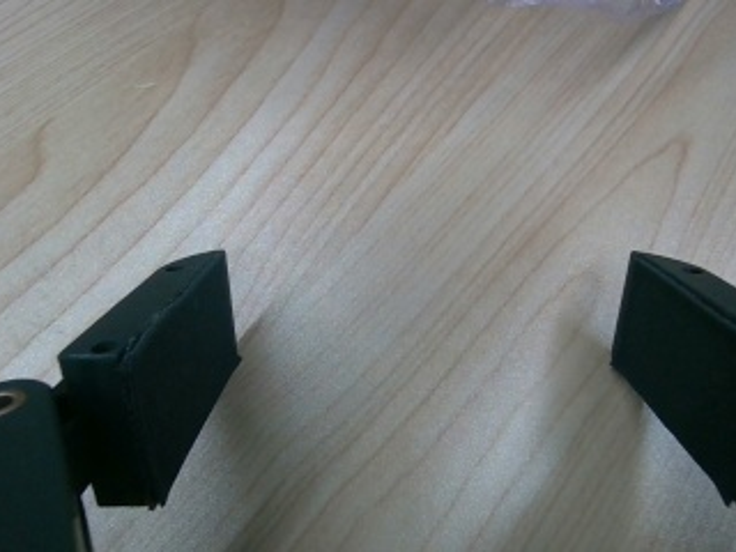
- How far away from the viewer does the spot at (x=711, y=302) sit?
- 6.9 centimetres.
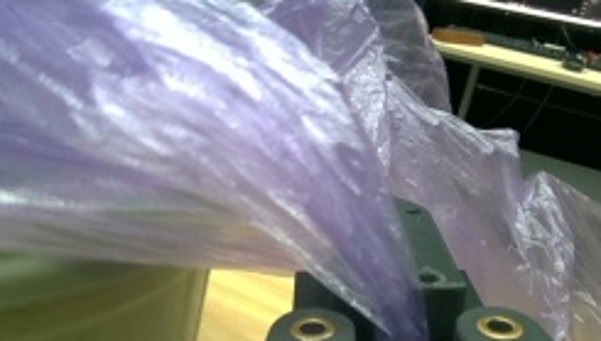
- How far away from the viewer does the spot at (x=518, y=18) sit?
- 176.6 centimetres.
